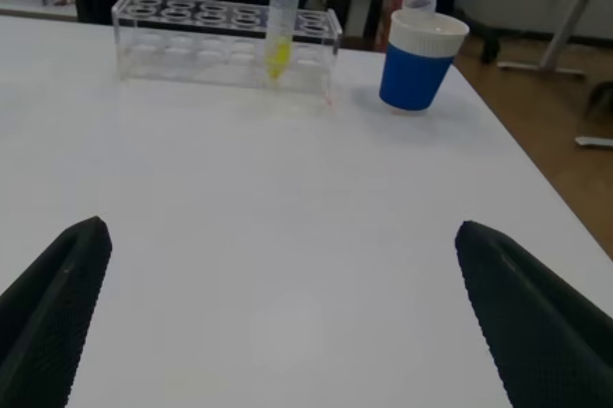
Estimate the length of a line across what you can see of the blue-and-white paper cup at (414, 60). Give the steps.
True size ~ 6.4 cm
Opposite edges: (386, 56), (449, 66)
Size in the image = sqrt((449 - 386)**2 + (66 - 56)**2) = 64 px
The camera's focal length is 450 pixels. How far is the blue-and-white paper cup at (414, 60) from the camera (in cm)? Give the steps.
Distance from the camera = focal length * true size / size in the image = 450 * 6.4 / 64 = 45.0 cm
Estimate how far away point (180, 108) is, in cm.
46.2
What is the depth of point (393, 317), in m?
0.284
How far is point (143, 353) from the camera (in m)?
0.249
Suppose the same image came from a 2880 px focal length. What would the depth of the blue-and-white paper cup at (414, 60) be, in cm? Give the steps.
Distance from the camera = focal length * true size / size in the image = 2880 * 6.4 / 64 = 288.0 cm
